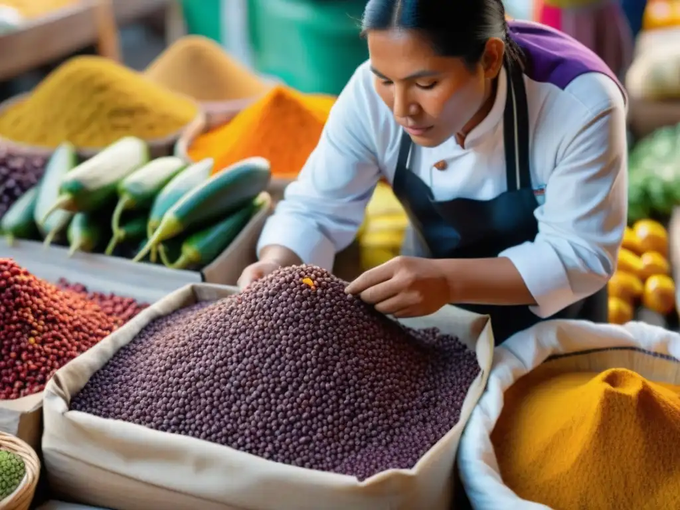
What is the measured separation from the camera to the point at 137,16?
3.29 meters

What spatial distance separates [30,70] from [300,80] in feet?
3.29

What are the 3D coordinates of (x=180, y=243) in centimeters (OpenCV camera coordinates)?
(-29, -2, 133)

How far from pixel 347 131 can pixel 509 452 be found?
1.74ft

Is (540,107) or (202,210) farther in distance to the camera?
(202,210)

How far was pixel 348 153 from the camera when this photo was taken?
1.17 m

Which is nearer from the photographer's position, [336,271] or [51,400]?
[51,400]

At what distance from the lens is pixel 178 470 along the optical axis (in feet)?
2.75

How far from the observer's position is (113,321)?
1155 mm

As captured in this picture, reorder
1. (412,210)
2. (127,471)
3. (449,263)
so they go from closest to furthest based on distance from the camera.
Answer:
(127,471) < (449,263) < (412,210)

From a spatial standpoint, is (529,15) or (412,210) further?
(529,15)

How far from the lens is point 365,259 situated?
4.49ft

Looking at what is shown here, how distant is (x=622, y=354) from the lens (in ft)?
3.42

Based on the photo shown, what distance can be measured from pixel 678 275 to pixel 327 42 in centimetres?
134

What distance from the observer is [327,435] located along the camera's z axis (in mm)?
868

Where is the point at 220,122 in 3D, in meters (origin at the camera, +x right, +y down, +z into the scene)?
(-0.30, -0.34, 1.89)

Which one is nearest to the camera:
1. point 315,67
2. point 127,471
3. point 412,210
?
point 127,471

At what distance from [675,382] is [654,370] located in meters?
0.03

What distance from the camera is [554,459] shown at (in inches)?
34.8

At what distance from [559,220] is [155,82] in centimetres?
140

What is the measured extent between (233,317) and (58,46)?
1934 millimetres

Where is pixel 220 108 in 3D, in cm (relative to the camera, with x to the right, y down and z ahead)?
(-31, -38, 191)

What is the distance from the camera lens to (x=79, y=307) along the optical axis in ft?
3.71
